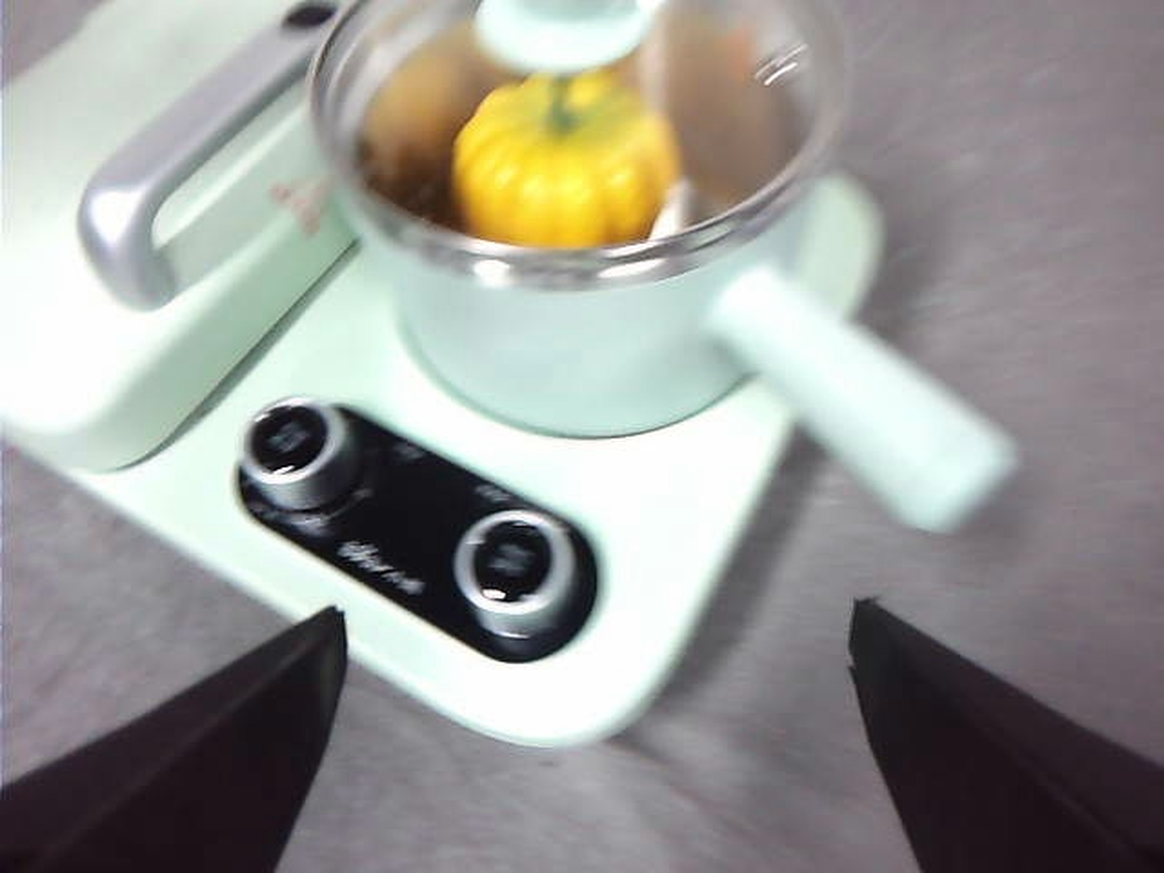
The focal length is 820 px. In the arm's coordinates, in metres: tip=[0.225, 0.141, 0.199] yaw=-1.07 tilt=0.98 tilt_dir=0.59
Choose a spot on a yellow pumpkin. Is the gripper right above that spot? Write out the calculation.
Yellow pumpkin: at (553, 175)
Spot straight below the gripper: (657, 832)
Offset right in the image ≈ -0.024 m
Offset up in the image ≈ 0.186 m
Image right, in the arm's axes = (cos(yaw), sin(yaw)) = (cos(-1.07), sin(-1.07)) = (0.480, -0.877)
Image up, in the arm's axes = (-sin(yaw), cos(yaw)) = (0.877, 0.480)
Move = offset right × image right + offset up × image up = -0.024 × (0.480, -0.877) + 0.186 × (0.877, 0.480) = (0.152, 0.110) m
Target = tip + move = (0.225, 0.141) + (0.152, 0.110) = (0.377, 0.251) m
Distance to move = √(0.152² + 0.110²) = 0.188 m
Lined up (within 0.02 m)? 0.188 ≥ 0.02, so no
